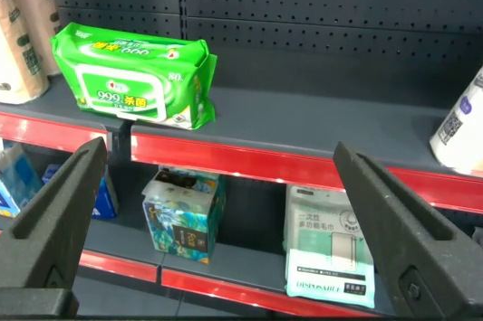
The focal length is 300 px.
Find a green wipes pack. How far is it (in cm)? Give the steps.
Pixel: (132, 72)
Endpoints: (58, 67), (210, 86)
Span in the image = √((210 - 58)² + (86 - 67)²) = 153 px
Actual span ≈ 19.2 cm
Depth = focal length × actual span / span in the image = 300 × 19.2 / 153 = 37.6 cm
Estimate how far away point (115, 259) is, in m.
0.703
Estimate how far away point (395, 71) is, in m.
0.515
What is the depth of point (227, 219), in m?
0.778
